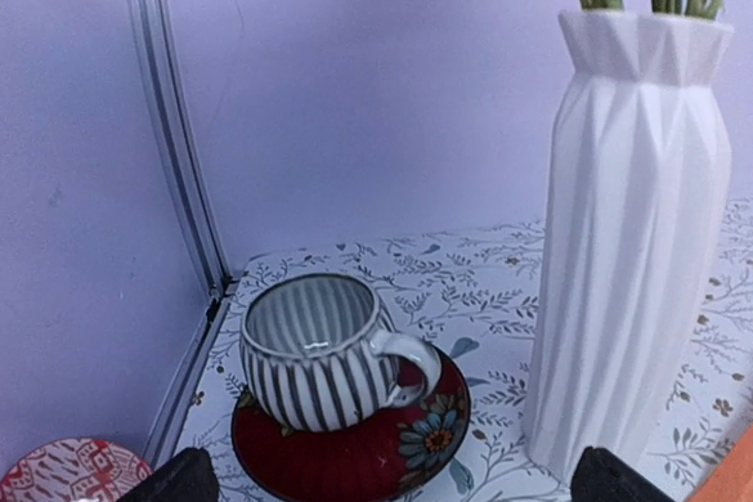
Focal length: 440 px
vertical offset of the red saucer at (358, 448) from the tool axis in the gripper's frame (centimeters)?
The TCP, moving up or down in gripper coordinates to center on the red saucer at (358, 448), needs to go 13 cm down.
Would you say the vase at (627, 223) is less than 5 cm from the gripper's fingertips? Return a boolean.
False
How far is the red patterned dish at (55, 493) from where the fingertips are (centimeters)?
Around 25 cm to the red patterned dish at (55, 493).
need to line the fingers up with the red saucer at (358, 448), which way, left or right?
From what I can see, left.
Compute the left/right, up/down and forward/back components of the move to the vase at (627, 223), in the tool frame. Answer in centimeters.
The hand-frame displacement from the fingertips to the vase at (627, 223) is 8 cm right, 4 cm up and 7 cm forward.
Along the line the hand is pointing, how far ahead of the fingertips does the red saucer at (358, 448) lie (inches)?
That'd be 5 in.
